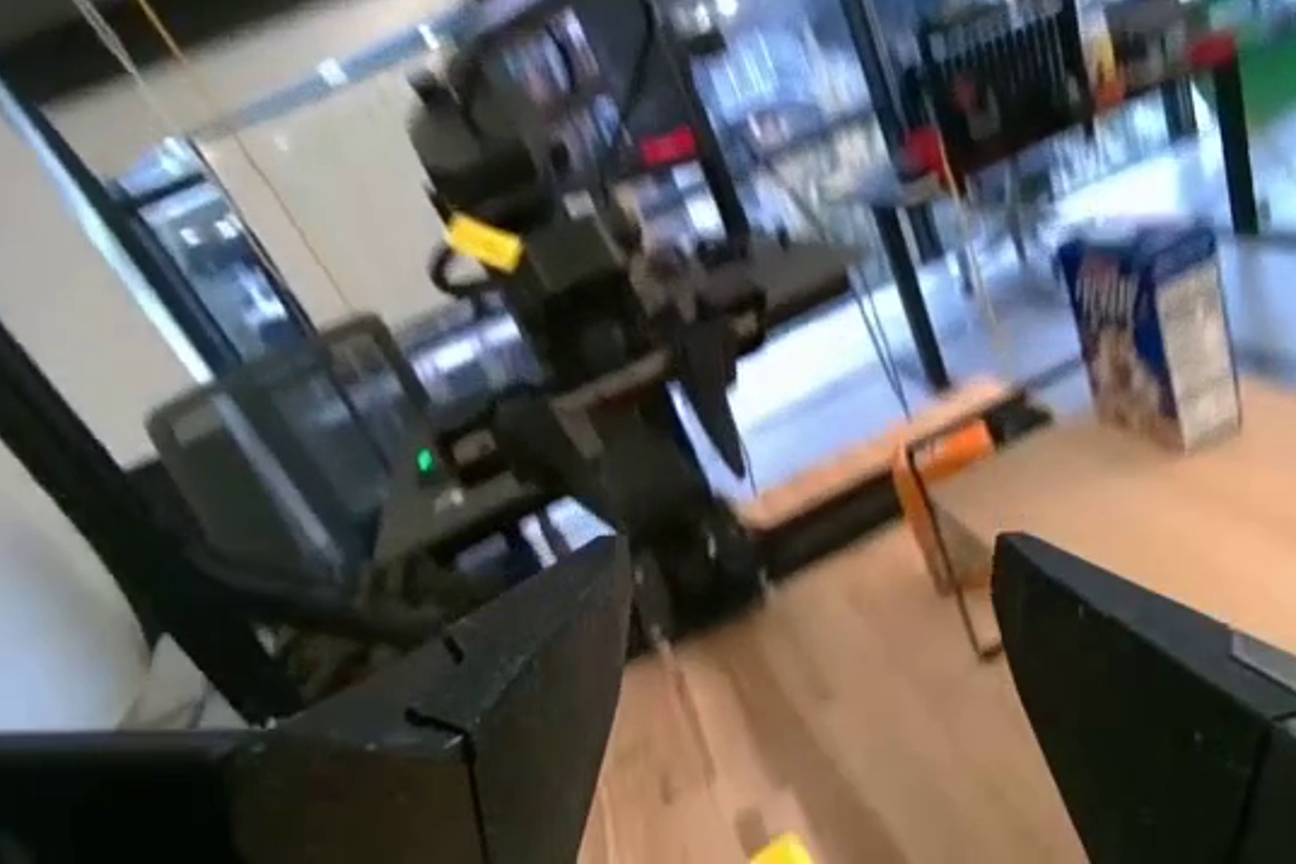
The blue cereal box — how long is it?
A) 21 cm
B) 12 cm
B
